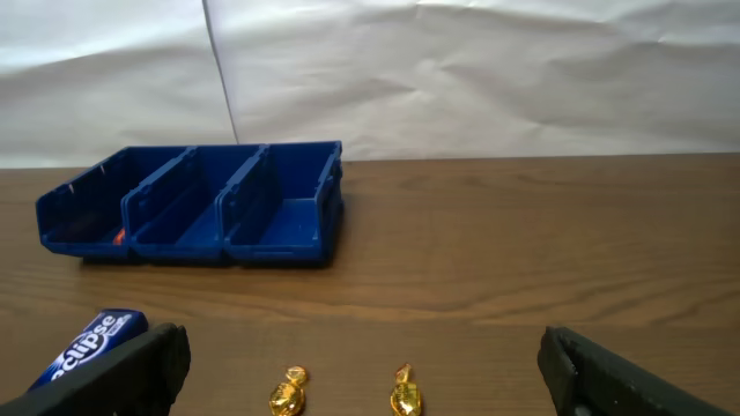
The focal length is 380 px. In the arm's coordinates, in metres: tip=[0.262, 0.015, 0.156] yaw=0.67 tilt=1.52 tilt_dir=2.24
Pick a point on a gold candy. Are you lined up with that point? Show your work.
Gold candy: at (289, 396)
Where the gripper would land, going straight down: below the image
Offset right in the image ≈ -0.065 m
Offset up in the image ≈ 0.084 m
Image right, in the arm's axes = (cos(yaw), sin(yaw)) = (cos(0.67), sin(0.67)) = (0.784, 0.621)
Image up, in the arm's axes = (-sin(yaw), cos(yaw)) = (-0.621, 0.784)
Move = offset right × image right + offset up × image up = -0.065 × (0.784, 0.621) + 0.084 × (-0.621, 0.784) = (-0.103, 0.025) m
Target = tip + move = (0.262, 0.015) + (-0.103, 0.025) = (0.159, 0.040) m
Length of the move = √((-0.103)² + 0.025²) = 0.106 m
Lined up (within 0.02 m)? 0.106 ≥ 0.02, so no
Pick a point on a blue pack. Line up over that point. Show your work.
Blue pack: at (117, 325)
Where the gripper would land, going straight down: below the image
Offset right in the image ≈ -0.213 m
Offset up in the image ≈ 0.137 m
Image right, in the arm's axes = (cos(yaw), sin(yaw)) = (cos(0.67), sin(0.67)) = (0.784, 0.621)
Image up, in the arm's axes = (-sin(yaw), cos(yaw)) = (-0.621, 0.784)
Move = offset right × image right + offset up × image up = -0.213 × (0.784, 0.621) + 0.137 × (-0.621, 0.784) = (-0.252, -0.025) m
Target = tip + move = (0.262, 0.015) + (-0.252, -0.025) = (0.010, -0.010) m
Length of the move = √((-0.252)² + (-0.025)²) = 0.253 m
Lined up already (within 0.02 m)? 0.253 ≥ 0.02, so no
